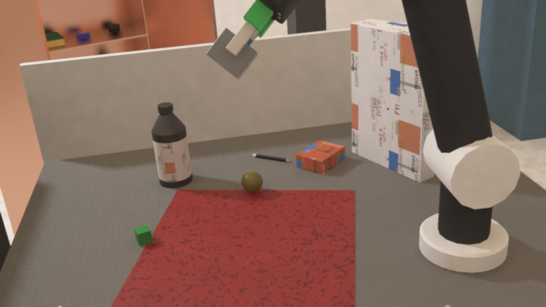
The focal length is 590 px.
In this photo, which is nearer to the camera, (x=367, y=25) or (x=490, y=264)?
(x=490, y=264)

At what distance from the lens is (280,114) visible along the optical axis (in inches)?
57.79

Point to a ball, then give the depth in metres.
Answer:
(251, 181), 1.142 metres

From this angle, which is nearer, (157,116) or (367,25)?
(367,25)

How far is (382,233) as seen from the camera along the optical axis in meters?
1.006

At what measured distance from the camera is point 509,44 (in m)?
2.715

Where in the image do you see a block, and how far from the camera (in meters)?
(230, 58), 0.751 meters

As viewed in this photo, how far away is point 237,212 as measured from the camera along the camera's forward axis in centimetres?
110.1

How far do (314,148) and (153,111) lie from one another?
40.7 centimetres

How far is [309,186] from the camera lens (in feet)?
3.862

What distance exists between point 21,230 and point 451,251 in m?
0.763

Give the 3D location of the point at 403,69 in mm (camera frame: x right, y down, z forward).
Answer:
(244, -158, 1110)

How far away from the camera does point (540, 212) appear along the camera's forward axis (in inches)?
40.66

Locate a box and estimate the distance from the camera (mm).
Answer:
(320,157), 1224 mm

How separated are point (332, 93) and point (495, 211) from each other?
55.2cm

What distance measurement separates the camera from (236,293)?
2.894 ft

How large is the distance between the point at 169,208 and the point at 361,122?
44.0 centimetres

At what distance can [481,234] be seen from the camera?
894 mm

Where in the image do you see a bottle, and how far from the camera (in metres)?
[171,148], 1.173 metres

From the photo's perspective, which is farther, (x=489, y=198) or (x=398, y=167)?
(x=398, y=167)

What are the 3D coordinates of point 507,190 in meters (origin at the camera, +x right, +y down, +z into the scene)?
(0.336, 0.054, 0.847)
